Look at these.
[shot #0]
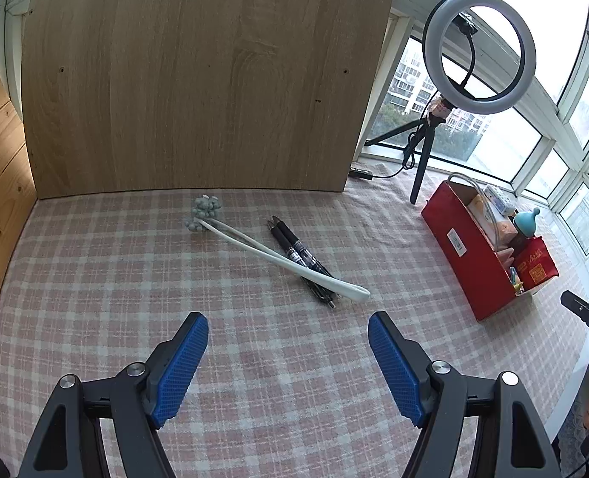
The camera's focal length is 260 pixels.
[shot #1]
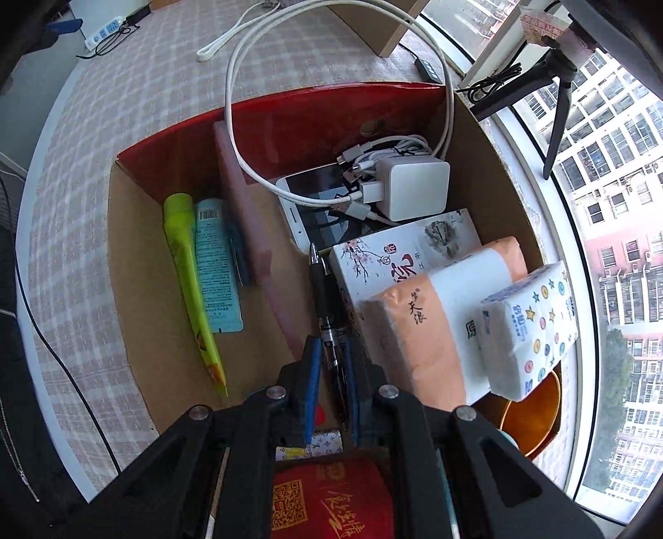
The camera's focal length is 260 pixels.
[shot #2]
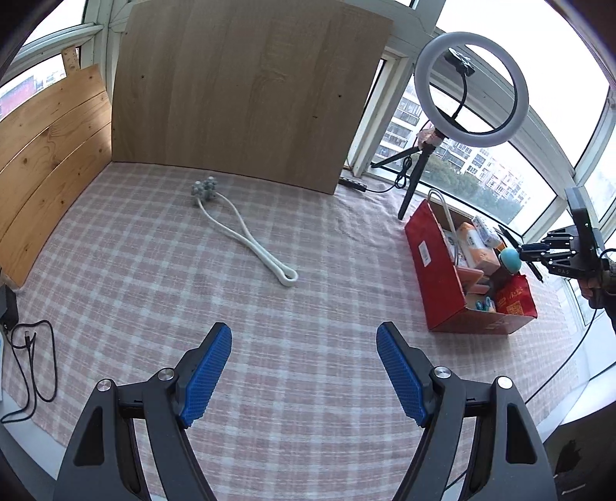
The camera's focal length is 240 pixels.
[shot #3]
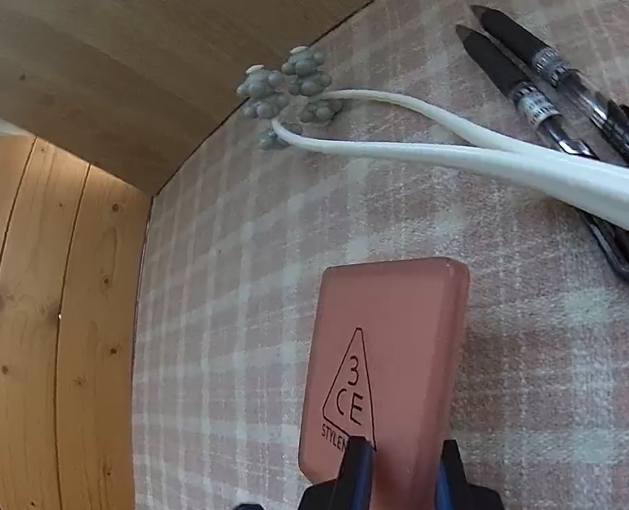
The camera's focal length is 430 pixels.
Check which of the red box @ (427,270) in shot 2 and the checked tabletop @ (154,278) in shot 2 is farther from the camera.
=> red box
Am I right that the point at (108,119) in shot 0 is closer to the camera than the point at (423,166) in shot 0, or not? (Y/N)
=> Y.
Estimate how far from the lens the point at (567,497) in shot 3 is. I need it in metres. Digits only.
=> 0.088
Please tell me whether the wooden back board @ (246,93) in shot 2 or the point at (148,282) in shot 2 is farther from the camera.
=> wooden back board @ (246,93) in shot 2
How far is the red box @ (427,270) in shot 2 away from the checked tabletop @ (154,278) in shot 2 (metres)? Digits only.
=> 0.441
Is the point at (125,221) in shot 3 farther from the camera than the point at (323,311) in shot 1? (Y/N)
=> Y.
